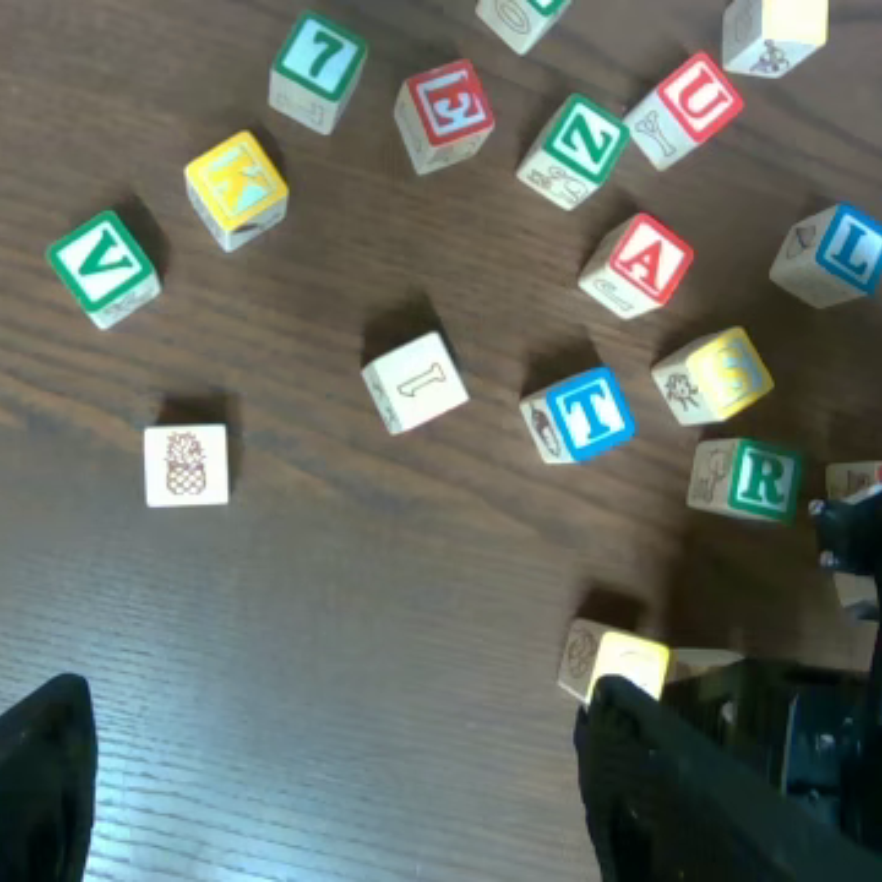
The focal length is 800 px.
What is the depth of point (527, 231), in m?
0.351
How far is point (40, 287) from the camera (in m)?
0.325
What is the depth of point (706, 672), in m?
0.294
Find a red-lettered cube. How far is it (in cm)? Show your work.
Position in the image: (638, 265)
Opposite edges: (610, 306), (666, 226)
Size in the image = √((666 − 610)² + (306 − 226)²) = 98 px
Real size ≈ 3.9 cm
Distance from the camera = focal length × real size ÷ size in the image = 800 × 3.9 ÷ 98 = 31.8 cm
